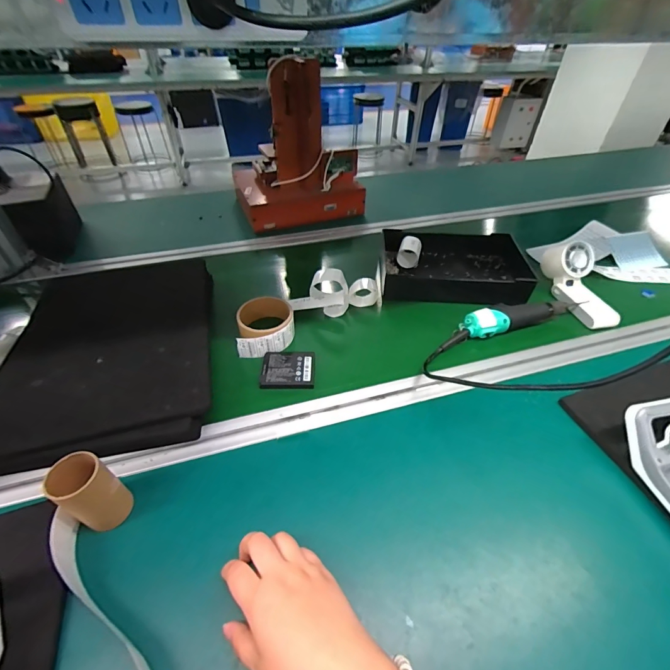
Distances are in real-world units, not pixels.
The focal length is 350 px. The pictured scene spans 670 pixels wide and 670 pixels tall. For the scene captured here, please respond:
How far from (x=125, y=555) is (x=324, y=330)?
1.221ft

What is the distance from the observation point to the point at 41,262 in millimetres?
666

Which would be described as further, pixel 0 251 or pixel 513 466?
pixel 0 251

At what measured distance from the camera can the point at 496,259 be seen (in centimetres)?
70.8

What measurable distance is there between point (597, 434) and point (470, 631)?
0.884 ft

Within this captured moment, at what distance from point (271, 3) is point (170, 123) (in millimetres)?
2572

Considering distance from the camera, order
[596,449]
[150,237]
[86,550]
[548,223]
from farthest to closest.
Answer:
[548,223] → [150,237] → [596,449] → [86,550]

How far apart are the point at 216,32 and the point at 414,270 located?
471 millimetres

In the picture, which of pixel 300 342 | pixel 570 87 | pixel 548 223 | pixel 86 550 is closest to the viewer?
pixel 86 550

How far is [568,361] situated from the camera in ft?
1.714

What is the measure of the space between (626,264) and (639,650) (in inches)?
26.25

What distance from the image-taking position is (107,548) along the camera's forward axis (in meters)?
0.348

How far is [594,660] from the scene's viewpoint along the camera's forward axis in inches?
11.27

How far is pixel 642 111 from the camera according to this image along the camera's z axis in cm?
191.7

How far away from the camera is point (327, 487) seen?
0.383 m

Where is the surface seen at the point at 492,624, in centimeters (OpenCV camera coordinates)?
(13.4, 24.8, 30.1)

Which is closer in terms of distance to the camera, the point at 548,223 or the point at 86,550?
the point at 86,550

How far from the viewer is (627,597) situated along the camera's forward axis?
1.036ft

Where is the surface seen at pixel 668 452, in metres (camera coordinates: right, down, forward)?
(0.349, 0.123, 0.368)

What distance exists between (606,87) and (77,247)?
2573mm

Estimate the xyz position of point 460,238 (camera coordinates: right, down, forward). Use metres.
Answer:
(0.274, -0.211, 0.768)

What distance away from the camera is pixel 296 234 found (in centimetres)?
79.9

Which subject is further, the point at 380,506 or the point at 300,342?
the point at 300,342
